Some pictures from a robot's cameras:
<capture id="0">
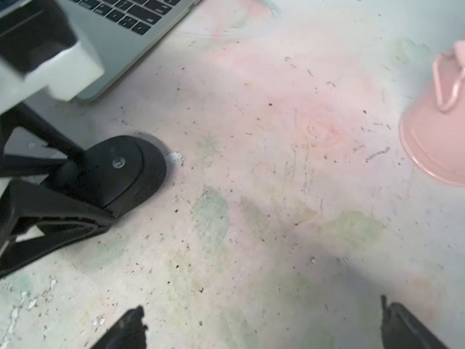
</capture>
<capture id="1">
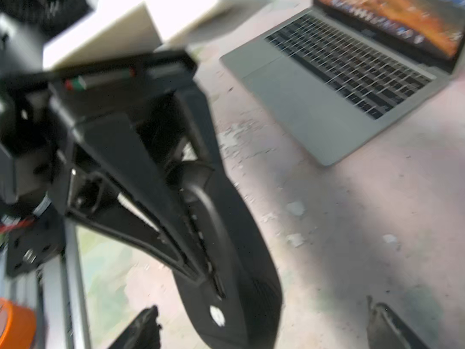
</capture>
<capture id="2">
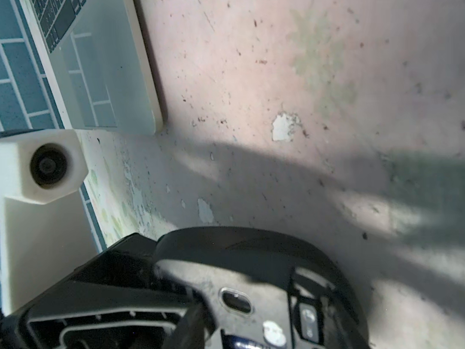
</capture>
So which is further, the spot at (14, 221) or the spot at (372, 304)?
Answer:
The spot at (14, 221)
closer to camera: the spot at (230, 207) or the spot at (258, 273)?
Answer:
The spot at (258, 273)
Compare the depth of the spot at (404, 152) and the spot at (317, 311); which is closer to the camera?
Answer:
The spot at (404, 152)
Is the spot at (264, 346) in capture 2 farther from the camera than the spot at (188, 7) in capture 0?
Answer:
No
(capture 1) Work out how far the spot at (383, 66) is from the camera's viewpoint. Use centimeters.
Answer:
39.5 centimetres
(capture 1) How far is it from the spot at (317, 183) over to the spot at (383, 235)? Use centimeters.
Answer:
8.8 centimetres
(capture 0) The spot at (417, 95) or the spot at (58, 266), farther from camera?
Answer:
The spot at (417, 95)
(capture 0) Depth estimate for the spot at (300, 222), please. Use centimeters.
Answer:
24.0 centimetres
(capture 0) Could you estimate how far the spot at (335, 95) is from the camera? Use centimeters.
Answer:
29.0 centimetres
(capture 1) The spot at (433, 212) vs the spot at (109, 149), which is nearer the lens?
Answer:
The spot at (109, 149)
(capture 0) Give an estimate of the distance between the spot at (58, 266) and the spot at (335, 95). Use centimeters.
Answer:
28.3 centimetres
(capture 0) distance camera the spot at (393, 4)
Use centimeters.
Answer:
34.5 centimetres
